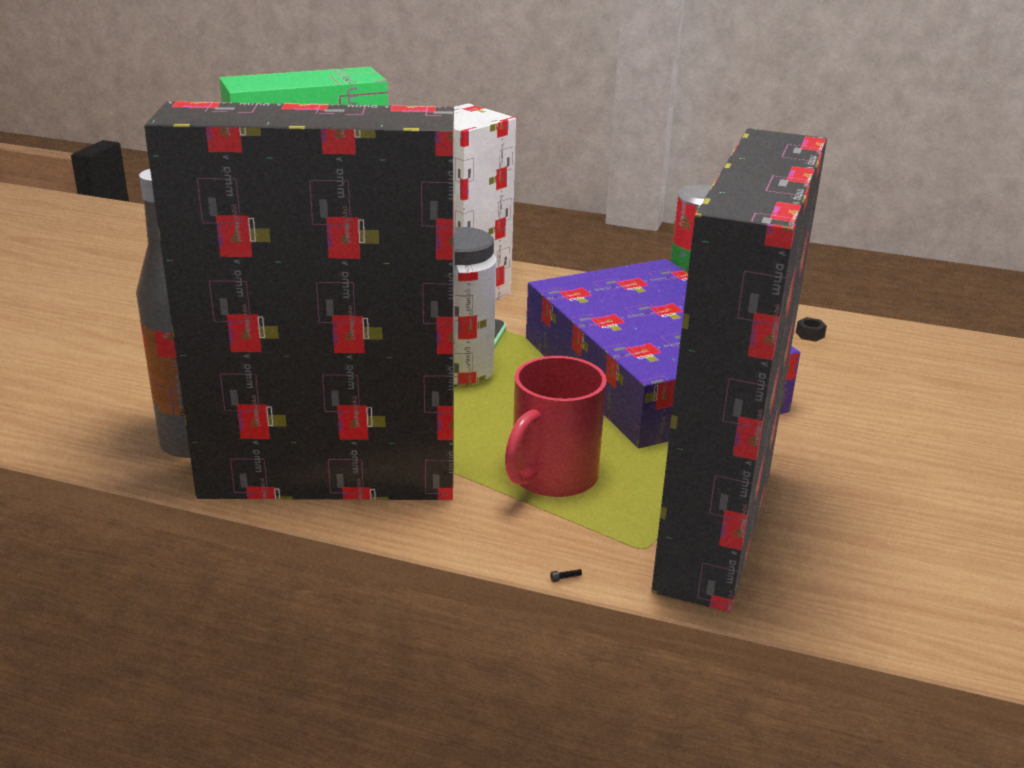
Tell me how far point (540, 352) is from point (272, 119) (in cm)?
42.2

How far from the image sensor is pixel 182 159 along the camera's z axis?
0.716 metres

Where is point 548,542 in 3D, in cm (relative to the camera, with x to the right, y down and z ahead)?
(2.7, 11.8, 81.5)

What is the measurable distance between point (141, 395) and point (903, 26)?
3.111 meters

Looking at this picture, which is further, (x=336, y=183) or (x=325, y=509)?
(x=325, y=509)

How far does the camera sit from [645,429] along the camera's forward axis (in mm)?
921

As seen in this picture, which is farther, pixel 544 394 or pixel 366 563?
pixel 544 394

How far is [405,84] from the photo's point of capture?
403.1cm

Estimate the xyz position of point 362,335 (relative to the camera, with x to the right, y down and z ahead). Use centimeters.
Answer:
(-10.7, -3.5, 78.3)

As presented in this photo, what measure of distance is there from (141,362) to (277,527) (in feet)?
1.001

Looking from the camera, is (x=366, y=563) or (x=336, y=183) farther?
(x=366, y=563)

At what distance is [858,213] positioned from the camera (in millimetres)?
3745

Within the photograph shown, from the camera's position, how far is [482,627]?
209.2cm

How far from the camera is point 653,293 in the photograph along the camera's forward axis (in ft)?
3.456

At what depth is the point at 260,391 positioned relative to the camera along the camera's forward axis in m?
0.803

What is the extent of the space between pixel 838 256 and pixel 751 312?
3.265 m

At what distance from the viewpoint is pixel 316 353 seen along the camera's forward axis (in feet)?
2.589

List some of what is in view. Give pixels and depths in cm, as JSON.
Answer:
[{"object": "bolt", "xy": [565, 574], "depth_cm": 77.5}, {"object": "mug", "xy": [556, 426], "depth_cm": 83.3}]
